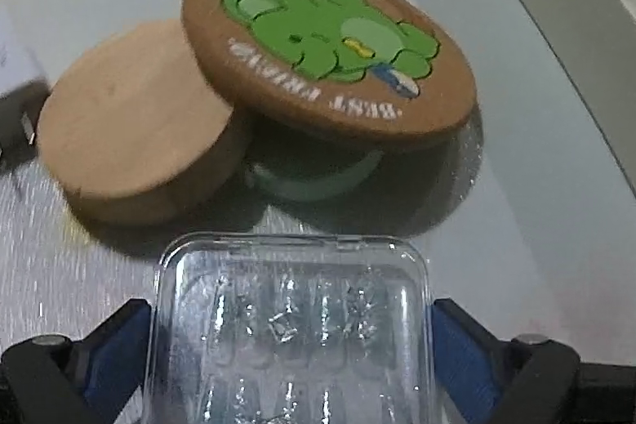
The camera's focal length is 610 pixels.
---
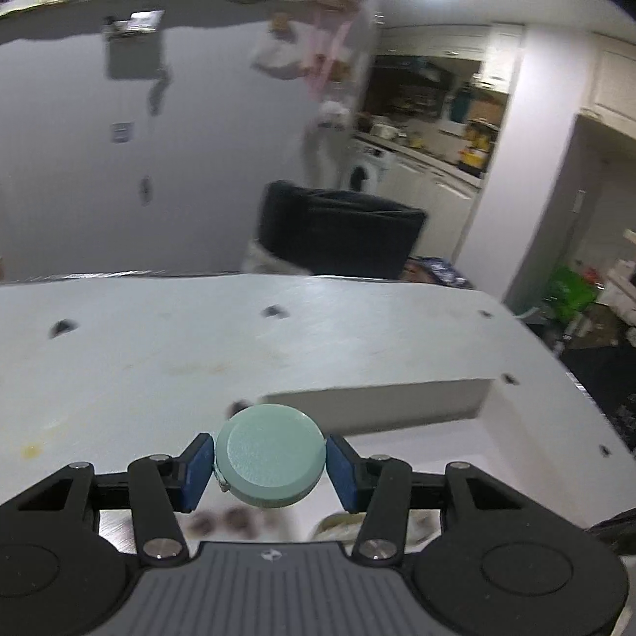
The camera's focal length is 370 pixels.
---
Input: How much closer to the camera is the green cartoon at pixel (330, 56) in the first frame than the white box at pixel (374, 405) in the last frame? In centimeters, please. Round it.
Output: 14 cm.
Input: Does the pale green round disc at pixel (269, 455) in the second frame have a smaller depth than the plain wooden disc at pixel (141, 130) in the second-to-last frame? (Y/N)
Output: Y.
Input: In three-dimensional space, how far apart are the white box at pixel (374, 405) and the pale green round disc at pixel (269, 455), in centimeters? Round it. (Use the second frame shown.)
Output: 21 cm.
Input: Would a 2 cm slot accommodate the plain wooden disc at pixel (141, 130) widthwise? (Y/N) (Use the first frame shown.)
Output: N.
